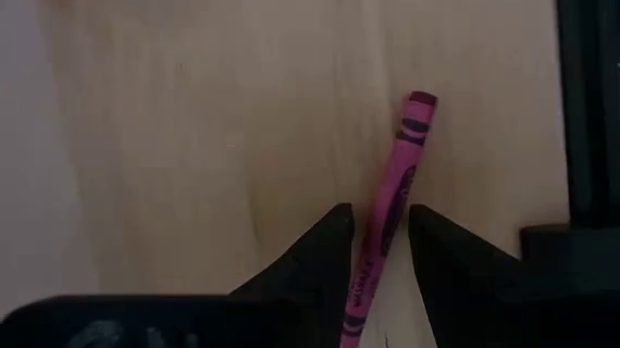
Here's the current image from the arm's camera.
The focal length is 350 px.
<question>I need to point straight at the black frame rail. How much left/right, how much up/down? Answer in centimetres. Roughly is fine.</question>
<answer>right 6, up 4</answer>
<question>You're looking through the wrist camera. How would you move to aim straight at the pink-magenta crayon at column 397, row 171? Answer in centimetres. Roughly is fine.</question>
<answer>right 0, up 2</answer>
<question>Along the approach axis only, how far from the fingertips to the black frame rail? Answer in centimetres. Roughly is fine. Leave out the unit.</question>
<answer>1</answer>
